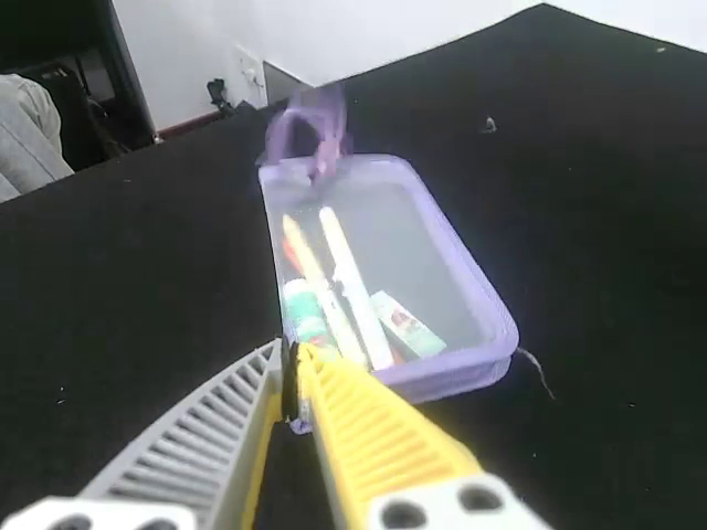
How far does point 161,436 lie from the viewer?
0.10m

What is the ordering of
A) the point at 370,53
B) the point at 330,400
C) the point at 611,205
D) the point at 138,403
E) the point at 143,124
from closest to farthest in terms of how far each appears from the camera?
the point at 330,400, the point at 138,403, the point at 611,205, the point at 370,53, the point at 143,124

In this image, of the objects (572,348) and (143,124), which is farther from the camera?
(143,124)

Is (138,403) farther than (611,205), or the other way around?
(611,205)

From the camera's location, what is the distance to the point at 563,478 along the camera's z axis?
239mm

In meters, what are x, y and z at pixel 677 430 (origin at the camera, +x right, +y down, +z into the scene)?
(0.169, 0.085, 0.252)

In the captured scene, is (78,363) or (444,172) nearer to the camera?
(78,363)

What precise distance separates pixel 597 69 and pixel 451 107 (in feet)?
0.57

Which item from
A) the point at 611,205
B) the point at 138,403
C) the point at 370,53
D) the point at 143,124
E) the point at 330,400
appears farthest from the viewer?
the point at 143,124

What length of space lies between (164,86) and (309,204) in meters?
1.27

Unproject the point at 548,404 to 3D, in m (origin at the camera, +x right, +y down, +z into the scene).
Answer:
(0.110, 0.077, 0.267)

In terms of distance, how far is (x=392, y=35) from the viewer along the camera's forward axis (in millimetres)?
982

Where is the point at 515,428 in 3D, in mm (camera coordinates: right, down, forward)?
(90, 86, 258)

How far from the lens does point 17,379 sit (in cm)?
29.9

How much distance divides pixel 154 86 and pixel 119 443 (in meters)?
1.37

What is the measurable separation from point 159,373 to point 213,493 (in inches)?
9.08

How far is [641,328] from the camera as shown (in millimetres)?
297

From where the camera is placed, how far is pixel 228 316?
1.059ft

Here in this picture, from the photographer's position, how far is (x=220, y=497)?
3.22 inches

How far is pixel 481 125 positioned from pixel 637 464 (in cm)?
31.9

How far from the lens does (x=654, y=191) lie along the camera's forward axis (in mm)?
385

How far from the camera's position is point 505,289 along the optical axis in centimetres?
32.3

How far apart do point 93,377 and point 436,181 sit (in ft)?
0.93
